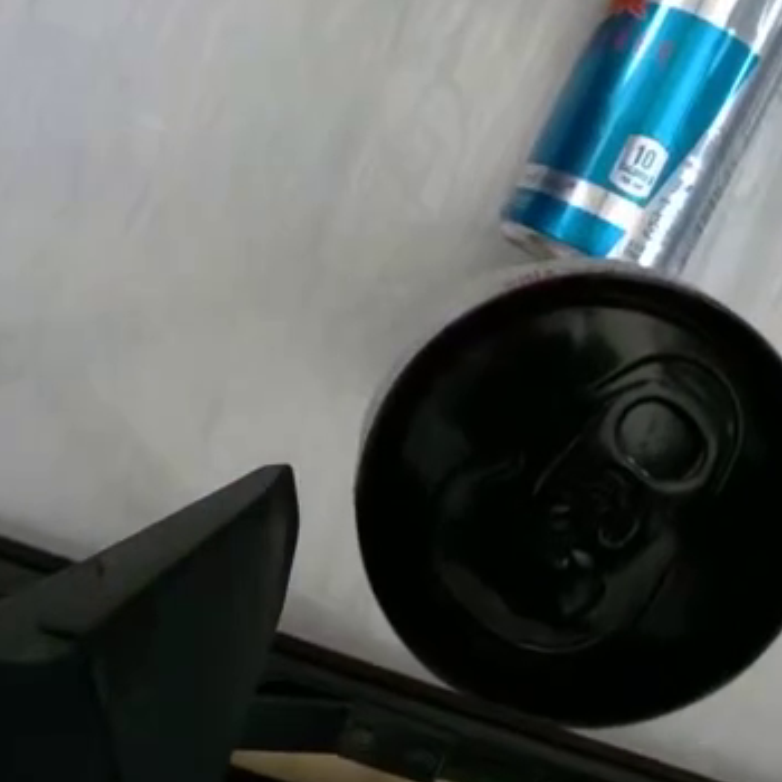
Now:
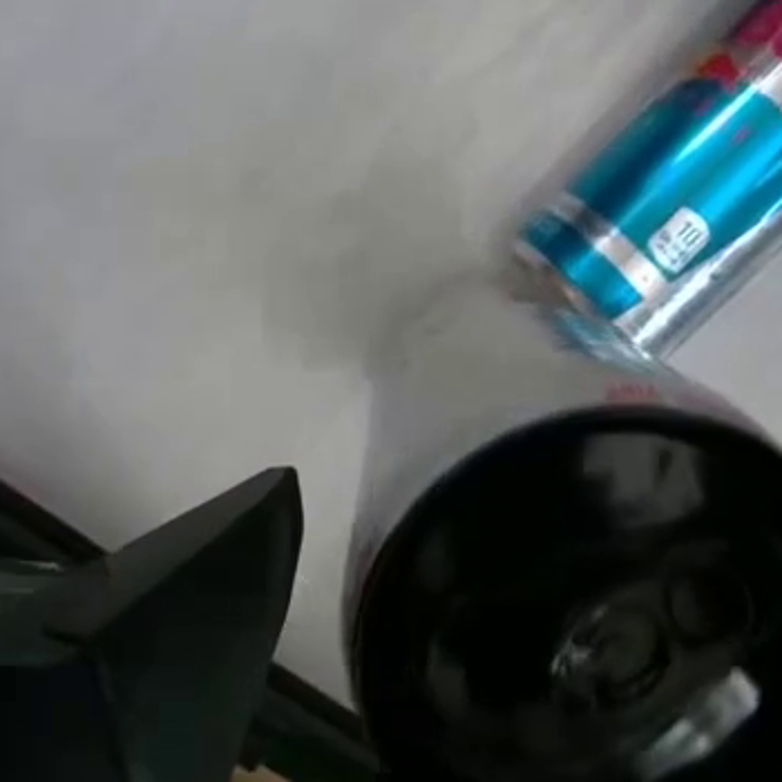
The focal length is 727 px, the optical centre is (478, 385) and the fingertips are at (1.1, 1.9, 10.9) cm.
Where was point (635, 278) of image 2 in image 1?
[613, 216]
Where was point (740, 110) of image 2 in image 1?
[660, 29]
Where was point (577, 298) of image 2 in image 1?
[569, 254]
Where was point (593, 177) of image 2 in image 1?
[548, 141]
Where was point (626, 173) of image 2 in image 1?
[576, 125]
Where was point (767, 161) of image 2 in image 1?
[702, 66]
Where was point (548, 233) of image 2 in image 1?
[524, 206]
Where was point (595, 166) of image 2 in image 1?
[547, 130]
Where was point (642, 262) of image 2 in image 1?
[615, 200]
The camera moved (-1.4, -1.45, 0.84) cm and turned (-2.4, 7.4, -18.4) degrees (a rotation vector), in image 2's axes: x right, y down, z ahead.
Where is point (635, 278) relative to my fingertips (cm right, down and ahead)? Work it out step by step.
In image 1: (613, 216)
Lens distortion: small
With the camera's turn undone = (613, 216) rotated by (2.4, -7.4, 18.4) degrees = (570, 224)
Shift in x = 570 - 635 = -65 px
Pixels from centre = 570 - 478 = 92 px
Depth = (focal length × move right - pixels from centre × move ahead) / shift = (727 × (-1.4) - 92 × 0.84) / (-65) = (-1017.8 - 77.28) / (-65) = -1095.08 / (-65) = 16.8 cm
Right of the camera = (x - centre x) × depth / focal length = (635 - 478) × 16.8 / 727 = 3.6 cm
Down from the camera = (y - centre y) × depth / focal length = (278 - 385) × 16.8 / 727 = -2.5 cm
From the fingertips = (right, down, depth) - fingertips = (3.6, -2.5, 16.8) - (1.1, 1.9, 10.9) = (2.5, -4.4, 5.9) cm
Would closing now pinch that exact spot? no
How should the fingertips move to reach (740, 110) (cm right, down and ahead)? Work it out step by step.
In image 1: (660, 29)
Lens distortion: small
With the camera's turn undone = (660, 29) rotated by (2.4, -7.4, 18.4) degrees = (672, 64)
Shift in x = 672 - 740 = -68 px
Pixels from centre = 672 - 478 = 194 px
Depth = (focal length × move right - pixels from centre × move ahead) / shift = (727 × (-1.4) - 194 × 0.84) / (-68) = (-1017.8 - 162.96) / (-68) = -1180.76 / (-68) = 17.4 cm
Right of the camera = (x - centre x) × depth / focal length = (740 - 478) × 17.4 / 727 = 6.3 cm
Down from the camera = (y - centre y) × depth / focal length = (110 - 385) × 17.4 / 727 = -6.6 cm
From the fingertips = (right, down, depth) - fingertips = (6.3, -6.6, 17.4) - (1.1, 1.9, 10.9) = (5.2, -8.5, 6.5) cm
Would closing now pinch that exact spot? no
